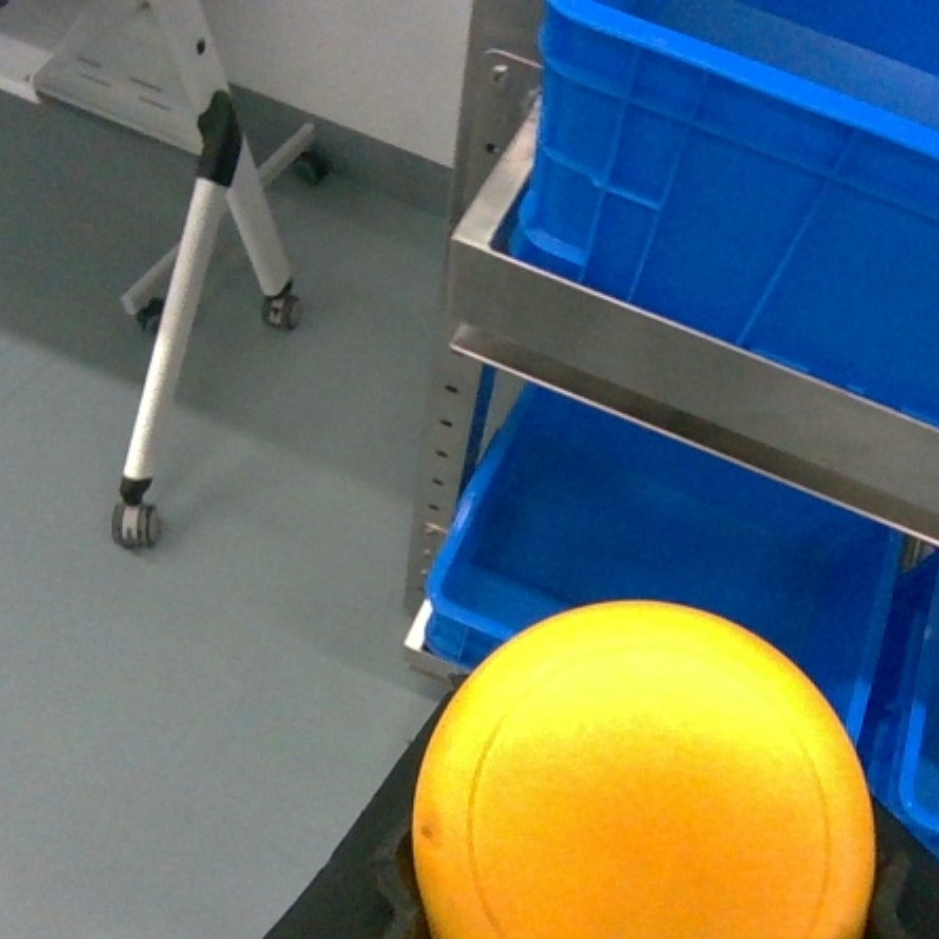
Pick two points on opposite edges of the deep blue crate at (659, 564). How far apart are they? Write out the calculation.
Actual size ≈ 42.5 cm
Edge pixels: (457, 516), (884, 619)
Apparent size = √((884 − 457)² + (619 − 516)²) = 439 px
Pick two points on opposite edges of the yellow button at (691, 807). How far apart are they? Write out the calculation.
Actual size ≈ 3.8 cm
Edge pixels: (416, 807), (870, 807)
Apparent size = 870 − 416 = 454 px
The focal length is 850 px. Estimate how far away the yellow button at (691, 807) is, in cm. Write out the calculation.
Distance from the camera = focal length × actual size ÷ apparent size = 850 × 3.8 ÷ 454 = 7.1 cm
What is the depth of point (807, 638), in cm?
94.4
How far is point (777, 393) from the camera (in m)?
0.46
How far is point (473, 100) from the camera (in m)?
0.53
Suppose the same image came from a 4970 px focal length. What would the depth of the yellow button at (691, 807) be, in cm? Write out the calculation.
Distance from the camera = focal length × actual size ÷ apparent size = 4970 × 3.8 ÷ 454 = 41.6 cm
